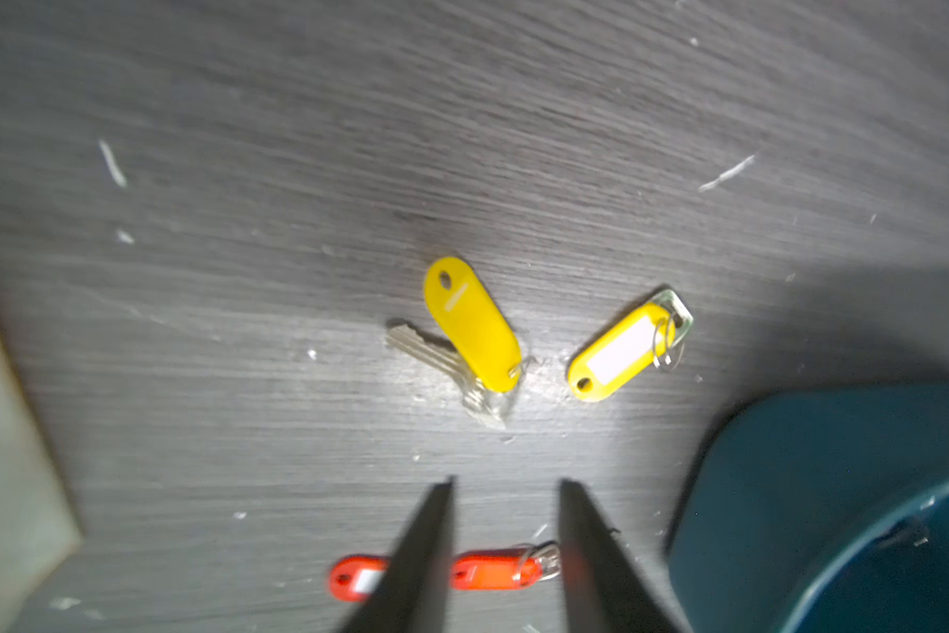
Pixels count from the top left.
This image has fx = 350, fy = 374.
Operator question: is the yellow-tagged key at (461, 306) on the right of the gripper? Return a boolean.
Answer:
false
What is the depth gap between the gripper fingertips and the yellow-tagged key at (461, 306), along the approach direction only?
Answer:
Around 0.046 m forward.
